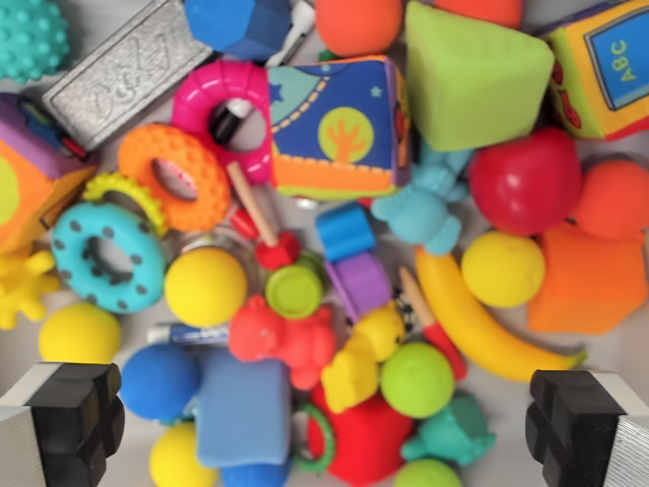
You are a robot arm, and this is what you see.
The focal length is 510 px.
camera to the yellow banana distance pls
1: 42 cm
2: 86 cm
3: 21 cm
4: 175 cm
1: 42 cm
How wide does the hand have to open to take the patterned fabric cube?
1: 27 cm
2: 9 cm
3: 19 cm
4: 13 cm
2: 9 cm
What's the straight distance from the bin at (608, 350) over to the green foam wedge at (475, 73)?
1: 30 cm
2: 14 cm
1: 30 cm
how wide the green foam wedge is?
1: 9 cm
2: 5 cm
1: 9 cm
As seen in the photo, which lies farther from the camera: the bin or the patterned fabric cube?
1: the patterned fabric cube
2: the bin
2: the bin
